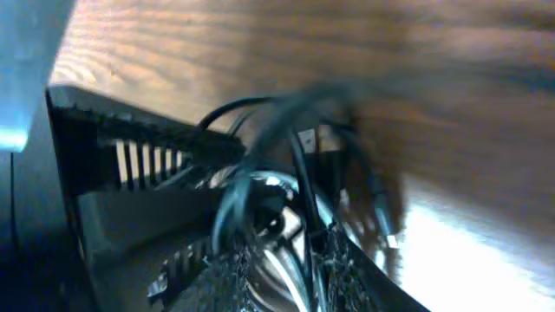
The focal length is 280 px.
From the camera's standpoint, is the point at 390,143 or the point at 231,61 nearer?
the point at 390,143

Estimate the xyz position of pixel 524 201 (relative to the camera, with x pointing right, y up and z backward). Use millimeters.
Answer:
(84, -16, -94)

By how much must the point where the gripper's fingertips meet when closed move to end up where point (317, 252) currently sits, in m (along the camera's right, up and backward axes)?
(0.013, 0.005, 0.010)

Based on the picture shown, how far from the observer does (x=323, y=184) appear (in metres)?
0.137

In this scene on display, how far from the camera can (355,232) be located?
0.134 metres

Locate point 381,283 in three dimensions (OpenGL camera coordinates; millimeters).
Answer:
(24, -29, -62)

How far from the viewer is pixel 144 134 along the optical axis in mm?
110

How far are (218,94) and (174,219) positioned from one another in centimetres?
12.6

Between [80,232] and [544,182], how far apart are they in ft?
0.440

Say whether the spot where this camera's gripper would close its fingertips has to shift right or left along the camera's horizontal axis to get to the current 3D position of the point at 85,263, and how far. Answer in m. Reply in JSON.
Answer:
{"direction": "left", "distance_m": 0.039}

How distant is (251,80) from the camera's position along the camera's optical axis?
0.168 m

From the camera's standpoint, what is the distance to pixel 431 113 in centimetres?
11.0

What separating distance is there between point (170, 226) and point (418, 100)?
0.335 ft

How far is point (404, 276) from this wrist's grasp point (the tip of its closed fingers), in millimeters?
65

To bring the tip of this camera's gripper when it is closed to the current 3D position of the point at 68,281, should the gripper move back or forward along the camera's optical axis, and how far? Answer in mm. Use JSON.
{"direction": "back", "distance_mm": 38}

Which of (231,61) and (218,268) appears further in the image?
(231,61)

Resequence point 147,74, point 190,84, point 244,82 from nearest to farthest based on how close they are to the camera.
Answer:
point 244,82, point 190,84, point 147,74

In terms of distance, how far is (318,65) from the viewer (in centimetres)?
13.9

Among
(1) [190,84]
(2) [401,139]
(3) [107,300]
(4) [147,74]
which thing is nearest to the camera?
(3) [107,300]

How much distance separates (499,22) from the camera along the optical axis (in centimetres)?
9.5

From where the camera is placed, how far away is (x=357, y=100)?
0.421ft

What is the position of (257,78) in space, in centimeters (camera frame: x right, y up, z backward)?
(-1.0, 4.5, -16.5)

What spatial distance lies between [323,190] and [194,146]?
6.4 cm

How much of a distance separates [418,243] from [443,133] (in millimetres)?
46

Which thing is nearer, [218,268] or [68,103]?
[218,268]

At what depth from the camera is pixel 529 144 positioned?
9.3cm

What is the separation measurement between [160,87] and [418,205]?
0.207 m
